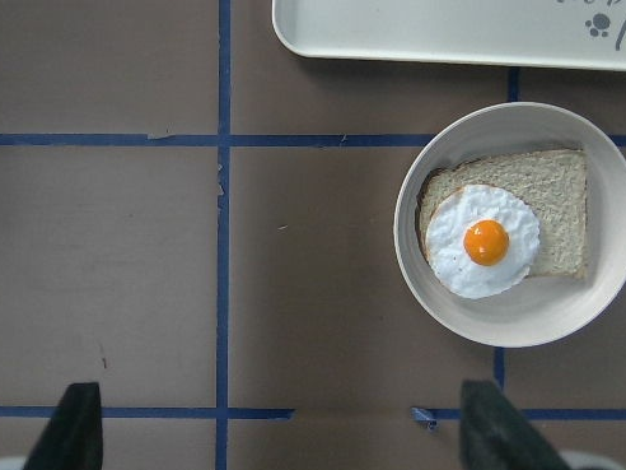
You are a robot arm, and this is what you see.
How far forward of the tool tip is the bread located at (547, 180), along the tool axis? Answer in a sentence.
Depth-wise, along the approach, the bread located at (547, 180) lies in front of the fingers by 32.0 cm.
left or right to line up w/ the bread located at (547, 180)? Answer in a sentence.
With respect to the fingers, the bread located at (547, 180) is located on the right.
